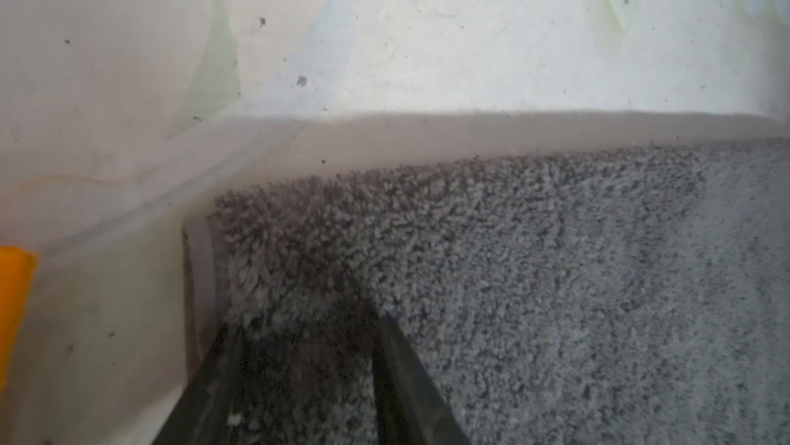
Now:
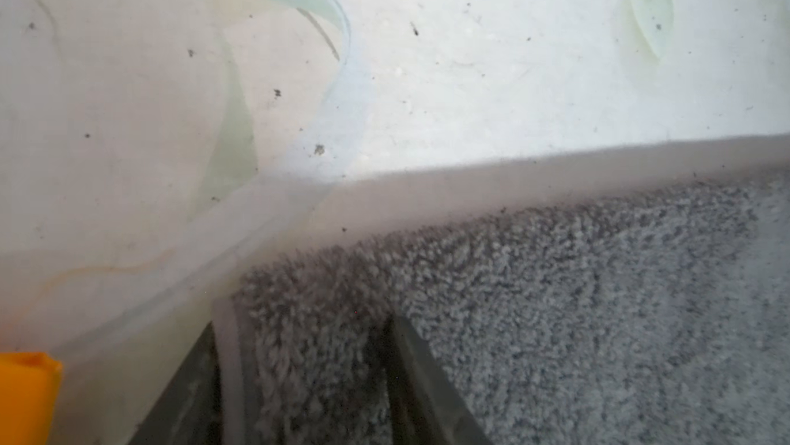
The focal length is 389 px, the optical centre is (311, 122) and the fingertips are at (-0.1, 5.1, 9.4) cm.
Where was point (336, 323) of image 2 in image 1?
[306, 246]
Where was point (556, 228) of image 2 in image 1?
[526, 172]
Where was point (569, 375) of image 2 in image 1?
[531, 311]
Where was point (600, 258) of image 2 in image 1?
[565, 202]
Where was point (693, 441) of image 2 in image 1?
[639, 381]
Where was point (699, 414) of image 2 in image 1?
[645, 357]
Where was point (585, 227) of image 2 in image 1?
[553, 173]
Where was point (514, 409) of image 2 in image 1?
[479, 339]
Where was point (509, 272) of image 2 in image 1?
[482, 207]
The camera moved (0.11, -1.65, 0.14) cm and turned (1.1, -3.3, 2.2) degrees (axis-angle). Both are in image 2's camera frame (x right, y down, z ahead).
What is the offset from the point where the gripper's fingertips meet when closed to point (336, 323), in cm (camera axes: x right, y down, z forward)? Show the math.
Match in image 1: (306, 246)
Lens distortion: small
Corrected for the turn = (306, 246) rotated by (-1.1, 3.3, -2.2) degrees = (333, 254)
Shift in y = 254 − 323 = -69 px
Pixels from centre = 254 − 122 = 132 px
Depth = (focal length × move down − pixels from centre × move ahead) / shift = (389 × (-1.65) − 132 × 0.14) / (-69) = (-641.85 − 18.48) / (-69) = -660.33 / (-69) = 9.6 cm
Right of the camera ≈ 0.6 cm
Down from the camera ≈ 4.6 cm
Offset = (right, down, depth) − fingertips = (0.6, 4.6, 9.6) − (-0.1, 5.1, 9.4) = (0.7, -0.5, 0.2) cm
Between the fingers? yes
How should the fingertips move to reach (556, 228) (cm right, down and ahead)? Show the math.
Match in image 1: (526, 172)
Lens distortion: small
Corrected for the turn = (526, 172) rotated by (-1.1, 3.3, -2.2) degrees = (559, 172)
Shift in y = 172 − 228 = -56 px
Pixels from centre = 172 − 122 = 50 px
Depth = (focal length × move down − pixels from centre × move ahead) / shift = (389 × (-1.65) − 50 × 0.14) / (-56) = (-641.85 − 7) / (-56) = -648.85 / (-56) = 11.6 cm
Right of the camera ≈ 7.3 cm
Down from the camera ≈ 3.0 cm
Offset = (right, down, depth) − fingertips = (7.3, 3.0, 11.6) − (-0.1, 5.1, 9.4) = (7.4, -2.1, 2.2) cm
Between the fingers? no
